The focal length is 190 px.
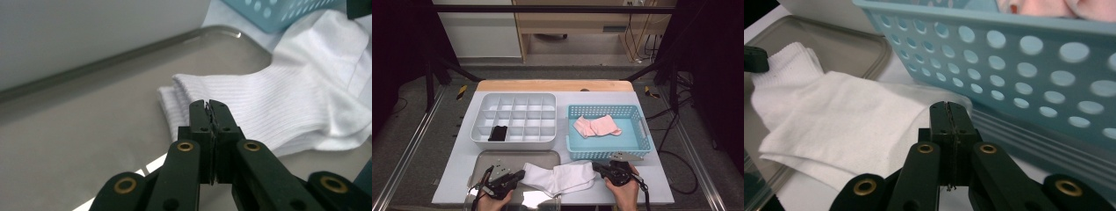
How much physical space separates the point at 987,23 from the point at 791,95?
0.674ft

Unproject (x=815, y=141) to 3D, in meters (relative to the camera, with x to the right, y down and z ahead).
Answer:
(-0.099, 0.032, 0.165)

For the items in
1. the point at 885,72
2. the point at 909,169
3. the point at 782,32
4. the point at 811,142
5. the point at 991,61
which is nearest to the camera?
the point at 909,169

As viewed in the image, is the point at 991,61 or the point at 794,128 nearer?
the point at 991,61

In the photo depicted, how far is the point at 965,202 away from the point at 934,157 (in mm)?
65

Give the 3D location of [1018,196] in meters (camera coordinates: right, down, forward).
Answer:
(0.023, 0.024, 0.049)

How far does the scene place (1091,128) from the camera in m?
0.098

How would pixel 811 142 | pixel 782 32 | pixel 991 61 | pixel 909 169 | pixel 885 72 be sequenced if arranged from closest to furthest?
1. pixel 909 169
2. pixel 991 61
3. pixel 811 142
4. pixel 885 72
5. pixel 782 32

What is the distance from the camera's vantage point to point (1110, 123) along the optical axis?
0.088 meters

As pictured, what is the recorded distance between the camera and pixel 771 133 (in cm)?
17.3

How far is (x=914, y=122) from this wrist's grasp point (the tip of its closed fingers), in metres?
0.038

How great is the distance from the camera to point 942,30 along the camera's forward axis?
0.330 feet

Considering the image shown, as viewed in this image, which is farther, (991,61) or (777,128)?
(777,128)

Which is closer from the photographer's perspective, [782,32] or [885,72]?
[885,72]

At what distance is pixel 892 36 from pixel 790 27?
31.7 cm

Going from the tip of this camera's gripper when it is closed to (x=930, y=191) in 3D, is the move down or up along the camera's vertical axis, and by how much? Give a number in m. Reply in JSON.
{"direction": "down", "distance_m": 0.017}

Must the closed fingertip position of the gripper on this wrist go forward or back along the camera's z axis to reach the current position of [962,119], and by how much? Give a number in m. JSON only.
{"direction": "back", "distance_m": 0.023}

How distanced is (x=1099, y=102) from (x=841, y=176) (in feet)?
0.514

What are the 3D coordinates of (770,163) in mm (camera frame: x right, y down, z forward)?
(-147, 54, 176)

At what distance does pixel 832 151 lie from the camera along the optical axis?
0.510 ft

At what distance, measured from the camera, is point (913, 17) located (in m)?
0.102

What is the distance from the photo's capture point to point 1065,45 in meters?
0.070

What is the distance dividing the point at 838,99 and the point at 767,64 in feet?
0.371

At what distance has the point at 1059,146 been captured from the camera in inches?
4.55

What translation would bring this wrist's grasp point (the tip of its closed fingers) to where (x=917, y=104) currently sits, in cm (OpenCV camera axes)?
(-1.9, -0.8, 4.5)

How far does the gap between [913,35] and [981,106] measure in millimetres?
72

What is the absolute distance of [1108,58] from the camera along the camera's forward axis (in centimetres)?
6.5
